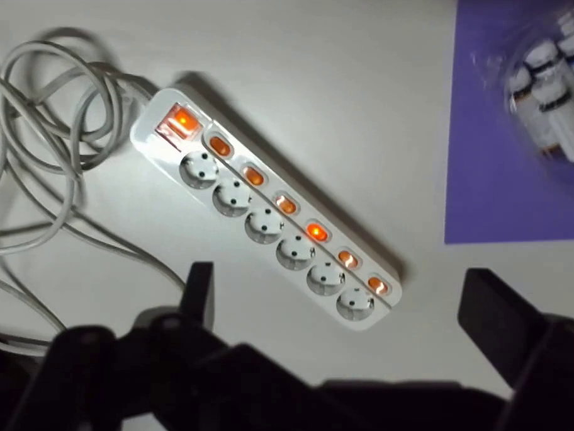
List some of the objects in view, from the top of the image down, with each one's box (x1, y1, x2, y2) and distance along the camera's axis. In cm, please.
- small glass vial: [507, 67, 560, 156], 39.1 cm
- white power strip: [131, 85, 402, 331], 46.4 cm

